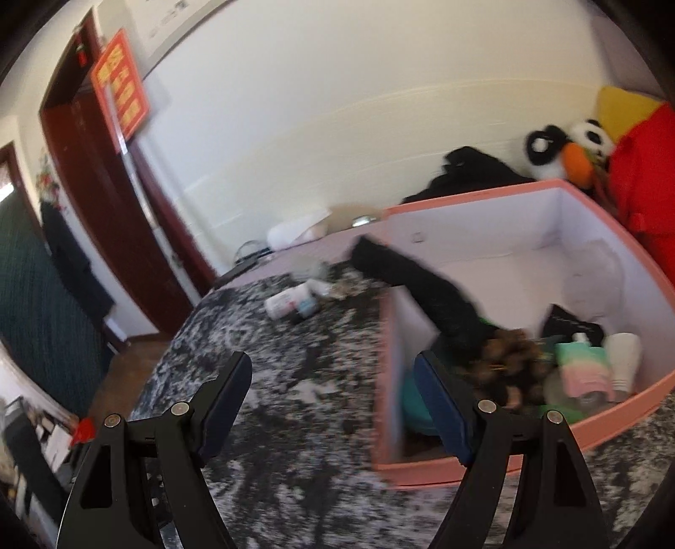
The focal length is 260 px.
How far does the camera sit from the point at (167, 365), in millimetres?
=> 488 mm
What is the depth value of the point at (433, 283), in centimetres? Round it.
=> 19 cm
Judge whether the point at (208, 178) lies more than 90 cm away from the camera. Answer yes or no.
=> no
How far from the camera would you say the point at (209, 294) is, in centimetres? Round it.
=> 70 cm
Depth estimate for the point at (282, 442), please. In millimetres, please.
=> 267 mm
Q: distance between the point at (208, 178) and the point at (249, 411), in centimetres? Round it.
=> 71 cm
